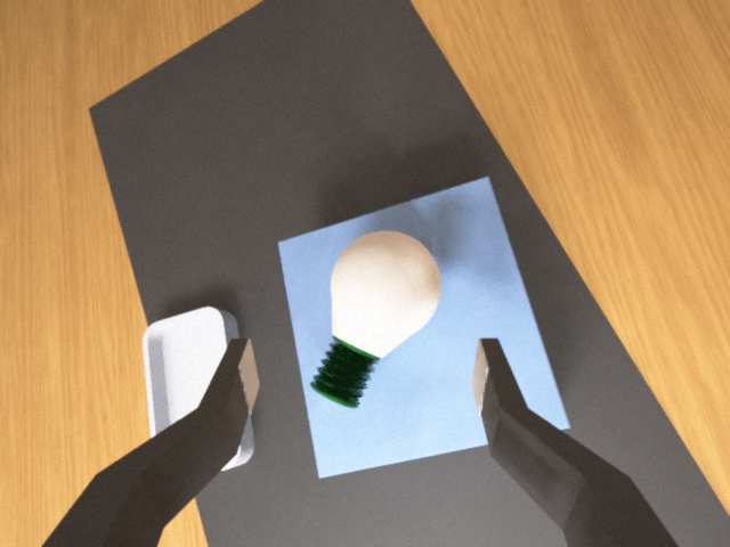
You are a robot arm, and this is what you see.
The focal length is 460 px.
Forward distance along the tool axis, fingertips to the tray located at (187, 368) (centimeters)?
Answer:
11.2 centimeters
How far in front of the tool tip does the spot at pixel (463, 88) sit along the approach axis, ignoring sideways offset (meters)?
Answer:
0.219 meters
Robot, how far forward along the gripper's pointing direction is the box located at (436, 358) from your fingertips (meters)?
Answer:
0.052 meters
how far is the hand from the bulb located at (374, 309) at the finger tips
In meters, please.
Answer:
0.037 meters
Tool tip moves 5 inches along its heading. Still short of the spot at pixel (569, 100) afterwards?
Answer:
yes
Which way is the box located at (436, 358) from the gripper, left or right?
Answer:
right
